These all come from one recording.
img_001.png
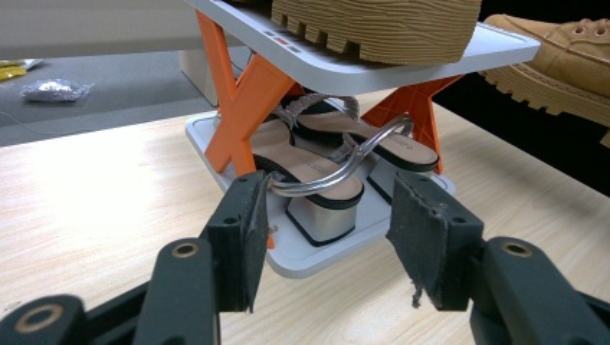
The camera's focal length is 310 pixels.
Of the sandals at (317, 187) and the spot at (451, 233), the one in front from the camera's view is the spot at (451, 233).
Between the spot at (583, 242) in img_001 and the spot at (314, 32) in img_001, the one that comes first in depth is the spot at (314, 32) in img_001.
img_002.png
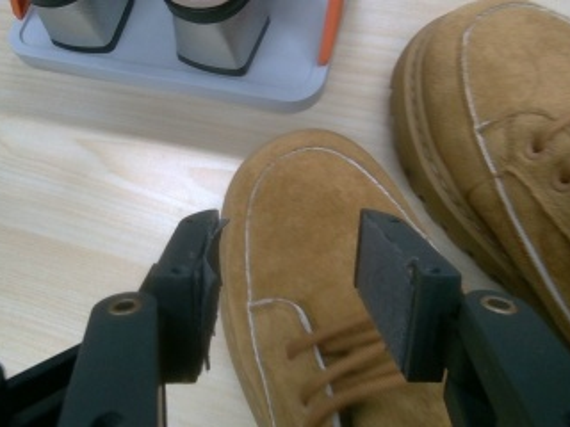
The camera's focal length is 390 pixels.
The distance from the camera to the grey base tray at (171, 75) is 10.2 in.
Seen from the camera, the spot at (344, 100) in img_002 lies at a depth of 10.1 in.
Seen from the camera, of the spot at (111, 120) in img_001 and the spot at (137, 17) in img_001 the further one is the spot at (111, 120) in img_001.
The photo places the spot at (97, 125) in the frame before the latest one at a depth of 56.9 in.
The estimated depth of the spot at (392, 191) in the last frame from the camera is 6.9 in.
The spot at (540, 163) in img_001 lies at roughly 18.1 in from the camera.
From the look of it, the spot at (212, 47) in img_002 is 9.2 in from the camera.
